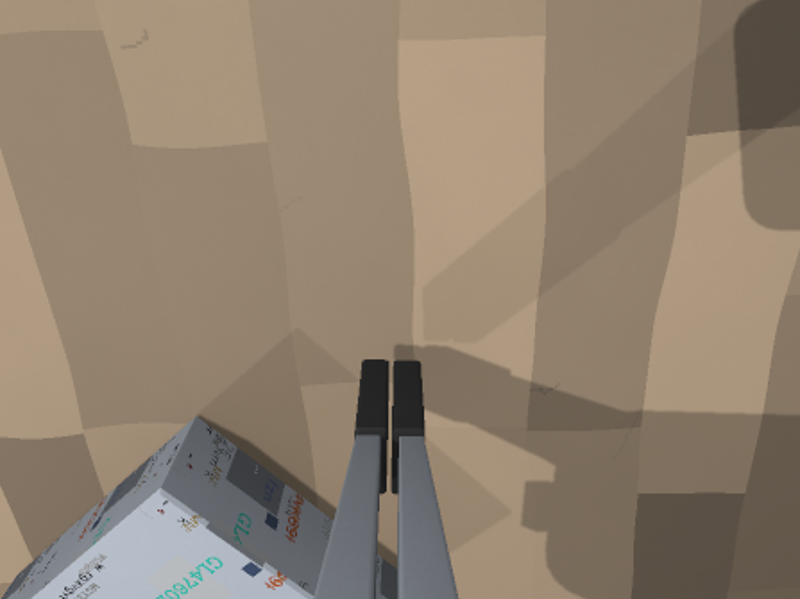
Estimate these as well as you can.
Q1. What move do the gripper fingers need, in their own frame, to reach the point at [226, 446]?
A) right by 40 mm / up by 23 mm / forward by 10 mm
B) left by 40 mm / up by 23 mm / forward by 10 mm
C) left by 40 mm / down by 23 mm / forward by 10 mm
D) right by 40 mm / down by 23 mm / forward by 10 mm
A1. C

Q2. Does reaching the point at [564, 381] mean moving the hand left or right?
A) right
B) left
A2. A

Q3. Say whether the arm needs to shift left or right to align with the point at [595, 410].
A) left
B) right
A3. B

